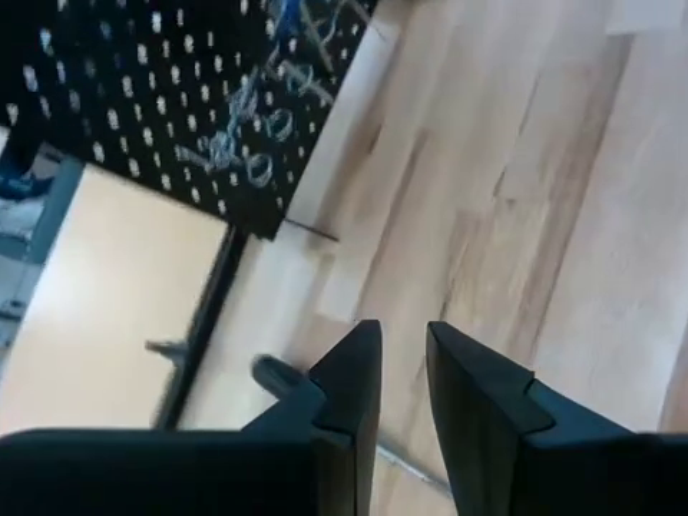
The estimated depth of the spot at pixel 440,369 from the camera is 9 cm.
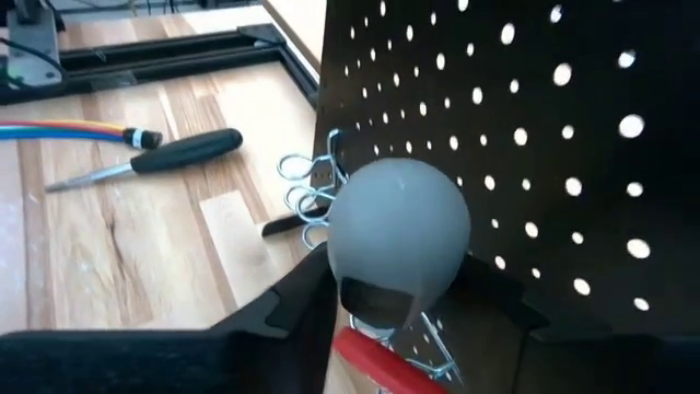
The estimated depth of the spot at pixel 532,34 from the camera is 12 cm.
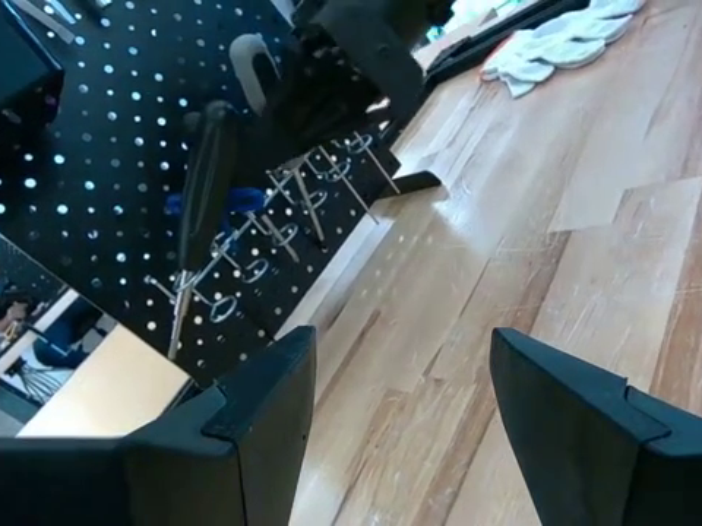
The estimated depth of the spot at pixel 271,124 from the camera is 26 cm.
